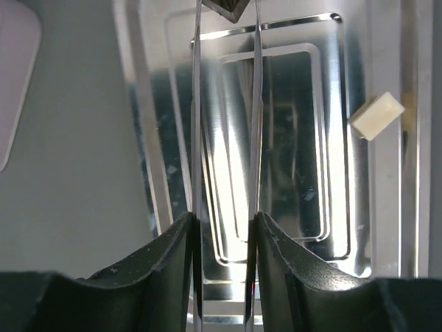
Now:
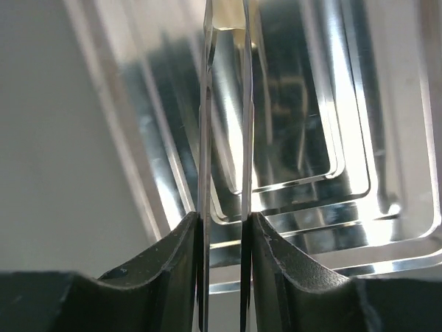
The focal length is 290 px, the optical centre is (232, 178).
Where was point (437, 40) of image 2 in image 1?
[413, 151]
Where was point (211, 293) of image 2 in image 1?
[204, 322]
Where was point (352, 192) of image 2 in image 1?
[334, 254]
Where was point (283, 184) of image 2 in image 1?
hidden
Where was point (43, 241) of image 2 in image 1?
[57, 256]
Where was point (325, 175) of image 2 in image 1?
[314, 238]
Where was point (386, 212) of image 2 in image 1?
[359, 274]
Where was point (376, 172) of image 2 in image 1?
[355, 241]
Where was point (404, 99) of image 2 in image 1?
[384, 189]
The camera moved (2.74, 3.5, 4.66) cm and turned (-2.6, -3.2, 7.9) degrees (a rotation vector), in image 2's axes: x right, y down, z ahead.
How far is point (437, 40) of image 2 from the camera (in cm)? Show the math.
Match in image 1: (413, 151)
Lens distortion: small
Without the rotation = (413, 151) rotated by (2.6, 3.2, -7.9) degrees = (431, 109)
Parallax in y = 109 − 40 = 69 px
Pixels from centre = 109 − 178 = -69 px
Depth = (focal length × move down − pixels from centre × move ahead) / parallax = (290 × 3.5 − (-69) × 4.66) / 69 = (1015 − (-321.54)) / 69 = 1336.54 / 69 = 19.4 cm
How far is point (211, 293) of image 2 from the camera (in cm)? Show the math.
Match in image 1: (204, 322)
Lens distortion: small
Without the rotation = (204, 322) rotated by (2.6, 3.2, -7.9) degrees = (239, 307)
Parallax in x = 239 − 211 = 28 px
Pixels from centre = 239 − 232 = 7 px
Depth = (focal length × move right − pixels from centre × move ahead) / parallax = (290 × 2.74 − 7 × 4.66) / 28 = (794.6 − 32.62) / 28 = 761.98 / 28 = 27.2 cm
